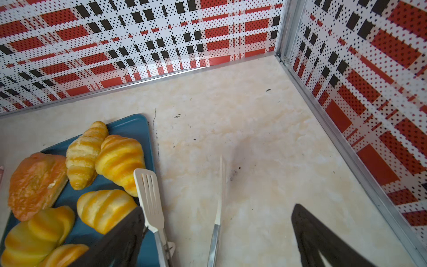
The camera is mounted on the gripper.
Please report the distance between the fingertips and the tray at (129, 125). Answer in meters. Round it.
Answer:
0.34 m
